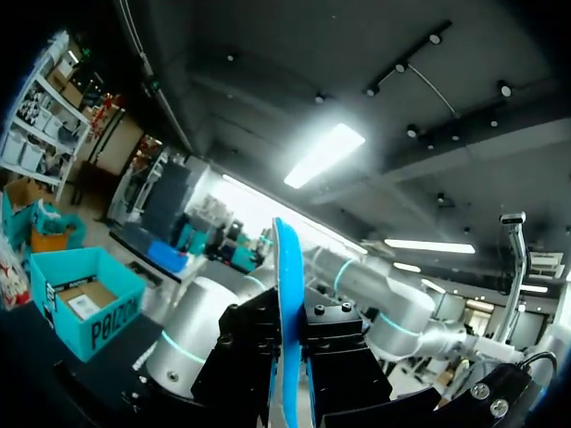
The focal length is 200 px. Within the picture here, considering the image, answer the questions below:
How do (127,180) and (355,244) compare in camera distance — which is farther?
(355,244)

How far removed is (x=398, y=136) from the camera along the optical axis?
1.960 m

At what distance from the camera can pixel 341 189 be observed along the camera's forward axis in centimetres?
340.0

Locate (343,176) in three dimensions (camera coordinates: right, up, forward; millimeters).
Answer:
(1035, 676, 3366)

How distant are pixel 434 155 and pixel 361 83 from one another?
3.526 feet

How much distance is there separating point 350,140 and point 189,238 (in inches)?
76.76

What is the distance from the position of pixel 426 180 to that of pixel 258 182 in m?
3.540

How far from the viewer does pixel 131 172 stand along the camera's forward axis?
128.46 inches

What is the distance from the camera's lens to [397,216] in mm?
3426

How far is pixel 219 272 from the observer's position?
6.625ft

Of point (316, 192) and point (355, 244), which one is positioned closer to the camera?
point (316, 192)

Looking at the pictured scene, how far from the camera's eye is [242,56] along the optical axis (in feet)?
5.967

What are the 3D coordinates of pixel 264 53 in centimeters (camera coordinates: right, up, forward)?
(-25.2, 186.5, 169.4)

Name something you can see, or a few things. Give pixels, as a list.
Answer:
- insole (287, 316)

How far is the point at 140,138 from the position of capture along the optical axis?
3.432m

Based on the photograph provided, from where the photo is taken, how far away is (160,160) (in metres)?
3.626

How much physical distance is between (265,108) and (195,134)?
1958 millimetres

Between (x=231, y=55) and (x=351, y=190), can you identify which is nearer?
(x=231, y=55)
